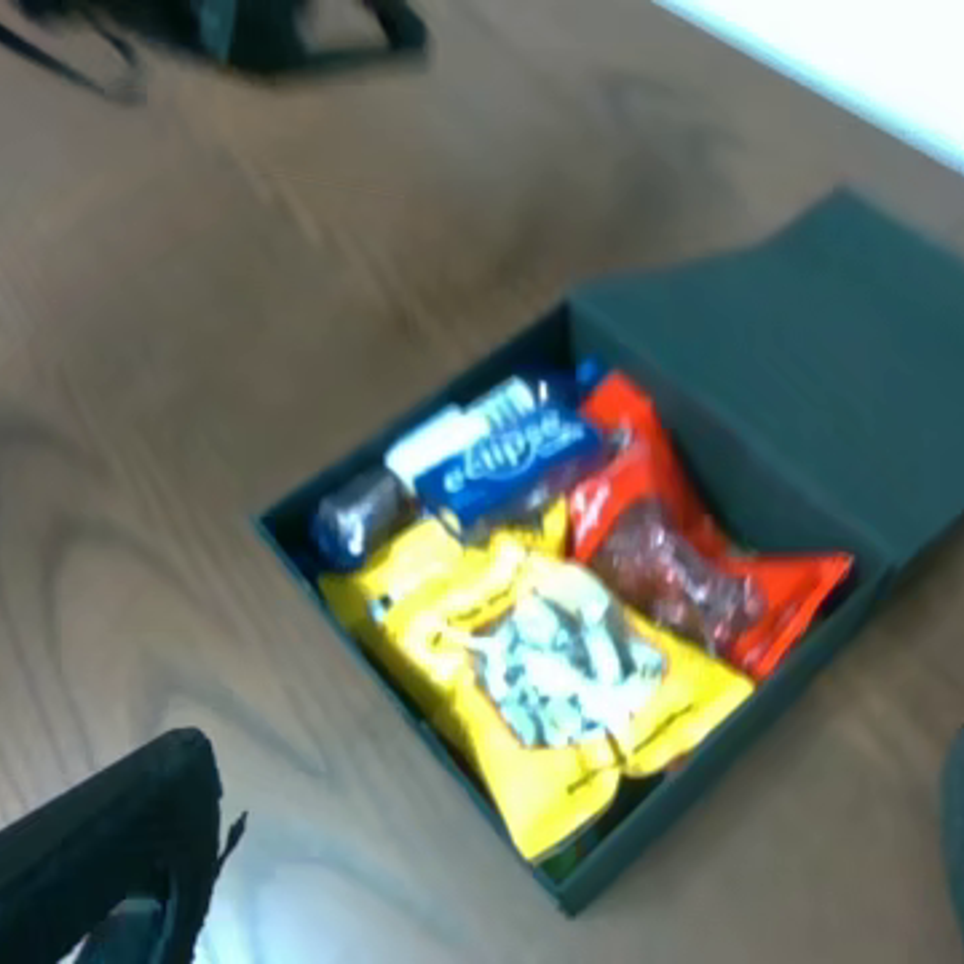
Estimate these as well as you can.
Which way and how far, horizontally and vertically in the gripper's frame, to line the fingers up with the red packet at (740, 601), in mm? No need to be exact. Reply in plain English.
Move 68 mm to the right and 119 mm down.
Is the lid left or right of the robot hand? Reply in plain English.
Right, that's it.
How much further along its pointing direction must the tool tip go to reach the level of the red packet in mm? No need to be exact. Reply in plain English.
226 mm ahead.
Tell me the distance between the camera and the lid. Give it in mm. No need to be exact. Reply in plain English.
458 mm or so.
